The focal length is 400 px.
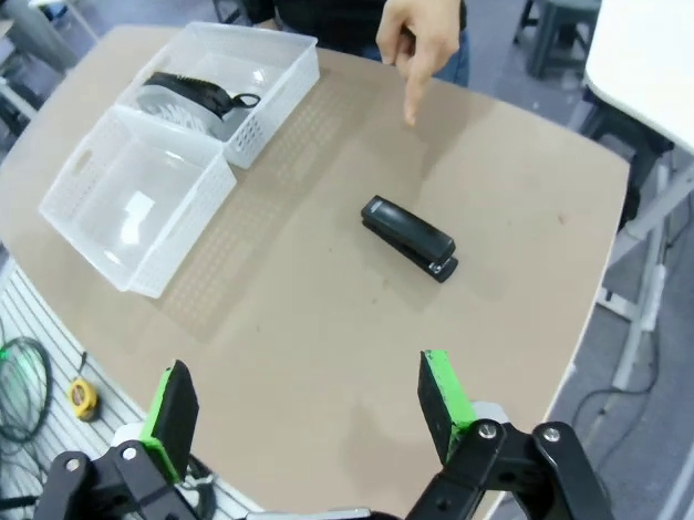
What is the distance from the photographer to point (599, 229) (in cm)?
42.2

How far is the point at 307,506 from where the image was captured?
36.9 centimetres

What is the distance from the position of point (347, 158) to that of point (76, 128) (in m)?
0.60

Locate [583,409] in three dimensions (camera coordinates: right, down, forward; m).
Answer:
(0.789, 0.493, 1.112)

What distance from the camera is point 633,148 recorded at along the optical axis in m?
1.05

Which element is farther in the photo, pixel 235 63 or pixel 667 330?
pixel 667 330

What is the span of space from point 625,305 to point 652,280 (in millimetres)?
157

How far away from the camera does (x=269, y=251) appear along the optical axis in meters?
0.48

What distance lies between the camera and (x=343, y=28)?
0.61 m

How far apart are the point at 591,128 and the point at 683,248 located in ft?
2.19

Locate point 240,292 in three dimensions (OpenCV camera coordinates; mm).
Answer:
(-127, 39, 469)

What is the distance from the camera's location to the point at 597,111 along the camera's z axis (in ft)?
3.58

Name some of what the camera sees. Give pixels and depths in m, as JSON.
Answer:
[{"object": "black stapler", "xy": [408, 236], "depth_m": 0.405}]

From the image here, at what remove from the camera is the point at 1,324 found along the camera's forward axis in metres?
0.70

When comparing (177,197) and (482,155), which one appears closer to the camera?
(482,155)

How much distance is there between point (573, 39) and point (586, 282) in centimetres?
181.3

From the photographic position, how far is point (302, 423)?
1.322 ft

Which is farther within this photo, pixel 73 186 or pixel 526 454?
pixel 73 186
